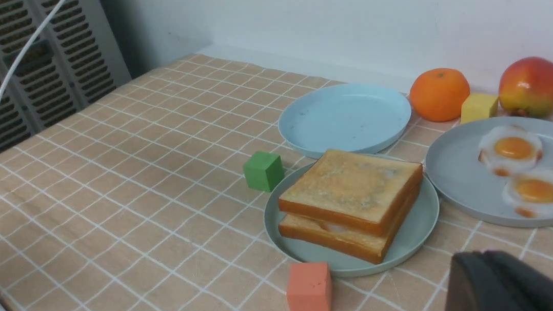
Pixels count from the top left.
<question>Looking at this photo, is pixel (157, 30) farther from the camera than pixel (81, 308)?</question>
<answer>yes</answer>
<question>How far back from the lens is pixel (180, 34)?</question>
<answer>1.106 m</answer>
<question>Find how much deeper pixel (423, 159) is than pixel (551, 253) in this image.</question>
<answer>0.153 m</answer>
